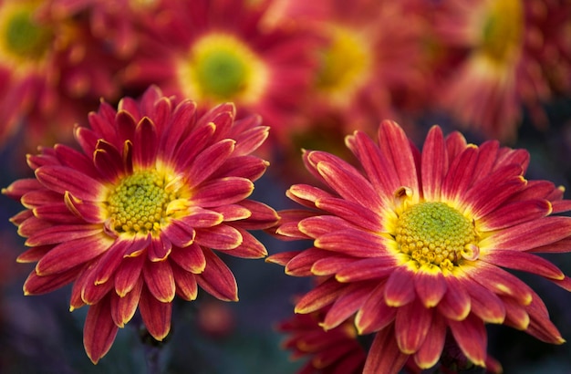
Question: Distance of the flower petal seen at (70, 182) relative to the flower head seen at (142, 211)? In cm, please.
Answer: 1.6

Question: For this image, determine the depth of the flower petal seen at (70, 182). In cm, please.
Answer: 21.7

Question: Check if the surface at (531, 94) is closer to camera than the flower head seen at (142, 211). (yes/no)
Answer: no

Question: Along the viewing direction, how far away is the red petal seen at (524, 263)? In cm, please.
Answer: 20.0

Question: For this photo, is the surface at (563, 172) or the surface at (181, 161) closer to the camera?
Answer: surface at (181, 161)

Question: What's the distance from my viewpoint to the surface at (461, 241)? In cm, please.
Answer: 21.7

